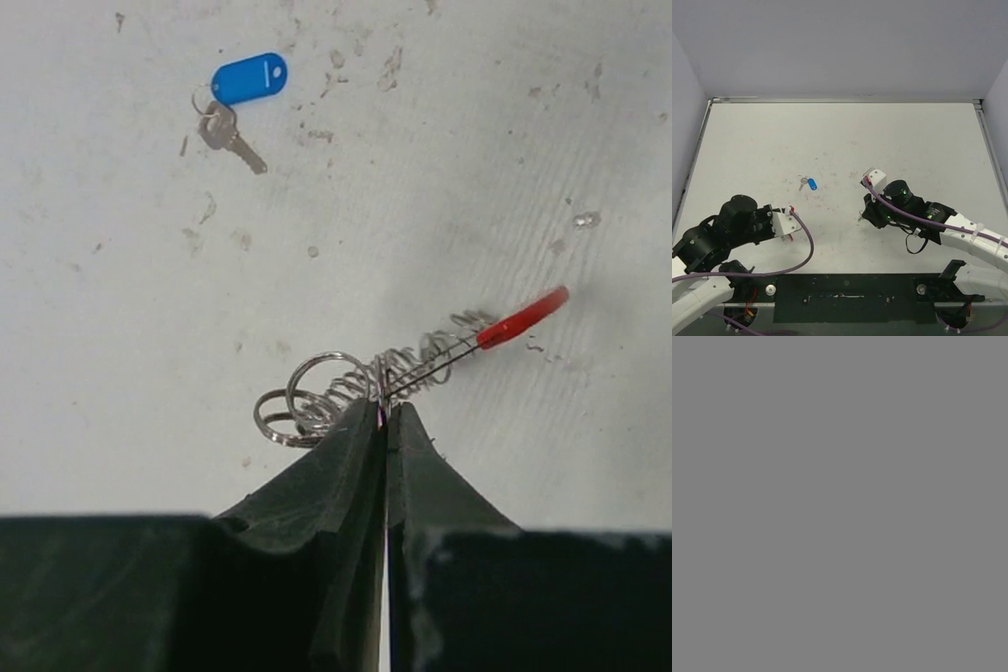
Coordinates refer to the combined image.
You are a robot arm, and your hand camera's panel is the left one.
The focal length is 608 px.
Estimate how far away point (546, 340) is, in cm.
28.5
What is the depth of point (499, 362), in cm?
29.6
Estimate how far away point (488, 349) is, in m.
0.297
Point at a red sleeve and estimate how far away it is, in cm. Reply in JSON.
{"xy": [524, 315], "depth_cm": 28.7}
